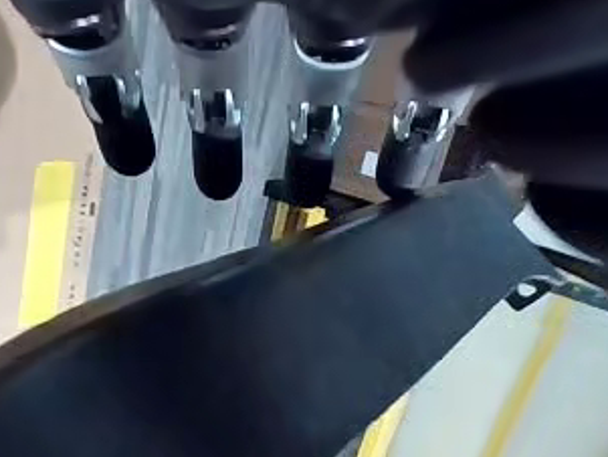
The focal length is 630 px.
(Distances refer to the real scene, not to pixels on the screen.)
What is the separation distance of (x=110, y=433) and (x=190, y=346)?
0.052 feet

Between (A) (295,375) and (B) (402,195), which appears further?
(B) (402,195)

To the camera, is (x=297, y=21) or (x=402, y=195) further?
(x=402, y=195)

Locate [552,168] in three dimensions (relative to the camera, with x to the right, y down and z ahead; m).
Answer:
(0.028, -0.006, 0.076)

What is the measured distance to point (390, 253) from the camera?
0.131 meters

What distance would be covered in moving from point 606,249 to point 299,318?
0.043 m

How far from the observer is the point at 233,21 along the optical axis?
12.5 cm

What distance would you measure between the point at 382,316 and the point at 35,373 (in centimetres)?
6.6

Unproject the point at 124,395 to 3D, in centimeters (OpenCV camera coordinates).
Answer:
(-2.4, 2.2, 8.0)

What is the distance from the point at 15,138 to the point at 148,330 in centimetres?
32.4

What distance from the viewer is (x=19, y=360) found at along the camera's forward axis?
0.265ft

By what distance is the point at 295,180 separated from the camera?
16.5 cm

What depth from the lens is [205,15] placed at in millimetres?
116

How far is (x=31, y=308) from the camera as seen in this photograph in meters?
0.391

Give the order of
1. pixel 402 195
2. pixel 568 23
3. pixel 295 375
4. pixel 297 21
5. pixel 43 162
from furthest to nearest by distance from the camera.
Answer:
pixel 43 162 → pixel 402 195 → pixel 297 21 → pixel 295 375 → pixel 568 23

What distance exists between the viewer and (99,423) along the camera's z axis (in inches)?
3.09

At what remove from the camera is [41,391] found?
0.258 feet

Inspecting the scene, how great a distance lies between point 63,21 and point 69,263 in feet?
1.110

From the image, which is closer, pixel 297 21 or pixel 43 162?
pixel 297 21

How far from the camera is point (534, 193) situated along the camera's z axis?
8.5 centimetres

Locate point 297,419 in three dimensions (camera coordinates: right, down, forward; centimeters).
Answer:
(-0.1, 2.9, 9.4)

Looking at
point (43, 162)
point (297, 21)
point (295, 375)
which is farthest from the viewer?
point (43, 162)

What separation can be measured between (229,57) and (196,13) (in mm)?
22
